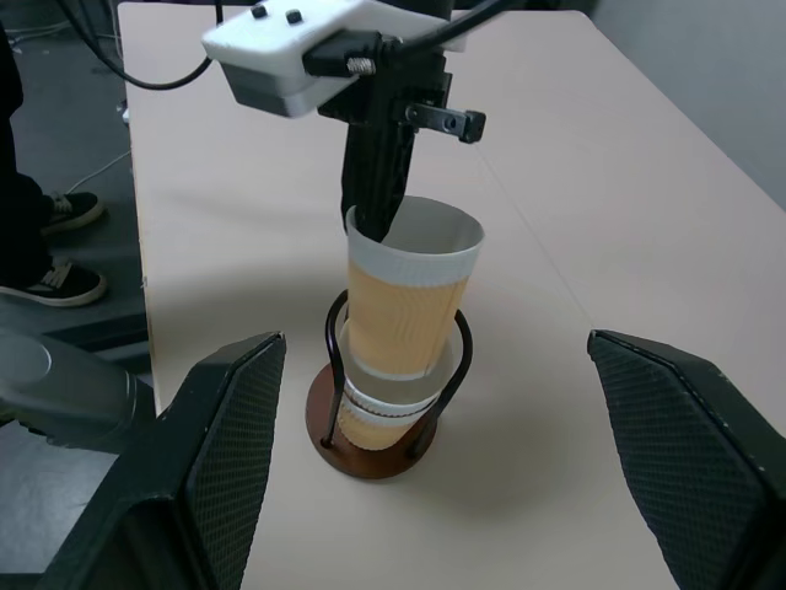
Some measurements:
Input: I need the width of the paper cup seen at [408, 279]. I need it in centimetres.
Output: roughly 6 cm
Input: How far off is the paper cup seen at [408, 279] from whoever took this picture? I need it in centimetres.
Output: About 23 cm.
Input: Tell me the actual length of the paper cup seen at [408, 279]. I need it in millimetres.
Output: That's around 101 mm.
